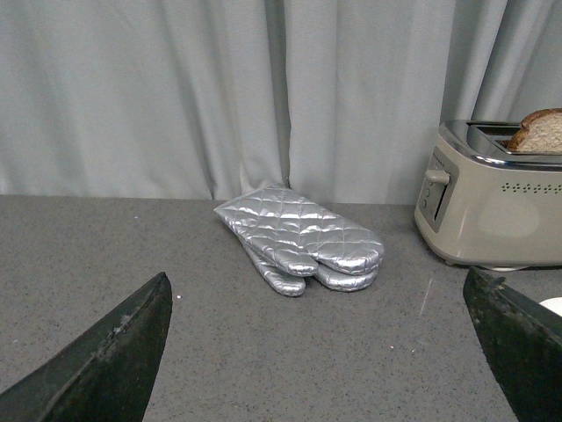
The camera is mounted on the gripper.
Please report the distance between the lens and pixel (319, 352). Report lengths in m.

roughly 0.403m

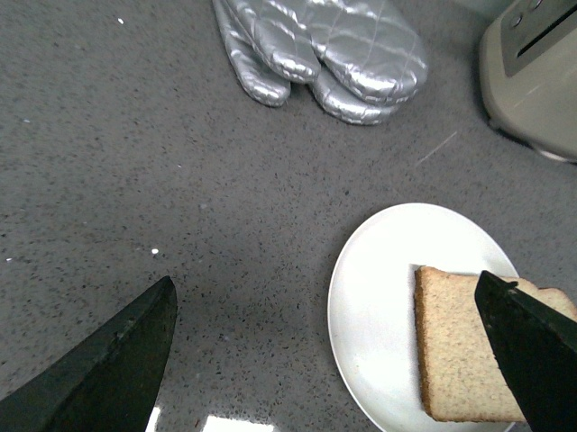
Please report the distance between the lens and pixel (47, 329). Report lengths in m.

roughly 0.212m

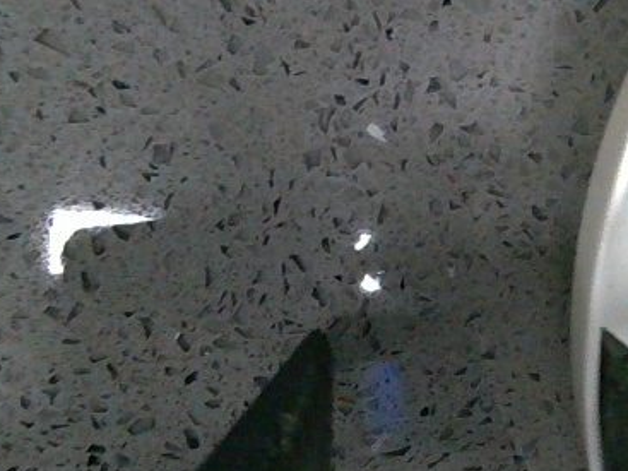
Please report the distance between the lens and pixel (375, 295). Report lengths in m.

roughly 0.099m

